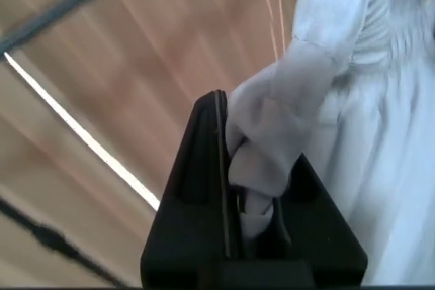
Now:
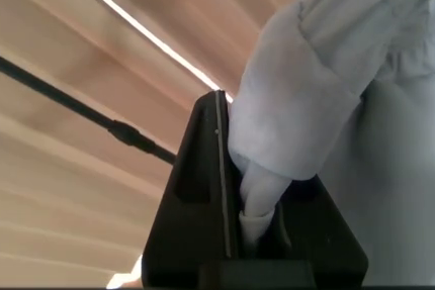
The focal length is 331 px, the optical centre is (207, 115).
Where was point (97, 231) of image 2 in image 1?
out of view
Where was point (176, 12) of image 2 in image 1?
[116, 120]
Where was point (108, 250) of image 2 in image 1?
out of view
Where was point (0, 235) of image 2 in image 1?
out of view
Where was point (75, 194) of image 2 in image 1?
out of view
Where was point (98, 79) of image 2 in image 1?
[26, 175]
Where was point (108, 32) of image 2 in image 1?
[47, 132]
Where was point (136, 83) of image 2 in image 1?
[65, 182]
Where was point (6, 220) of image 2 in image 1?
out of view
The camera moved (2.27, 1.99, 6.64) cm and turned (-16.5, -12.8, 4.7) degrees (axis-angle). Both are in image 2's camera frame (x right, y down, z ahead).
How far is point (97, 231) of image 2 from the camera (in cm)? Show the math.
Same point in image 1: out of view, so can't triangulate
Depth by eye ~ 118.7 cm
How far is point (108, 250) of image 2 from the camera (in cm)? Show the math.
Same point in image 1: out of view, so can't triangulate
Depth by eye ~ 128.8 cm
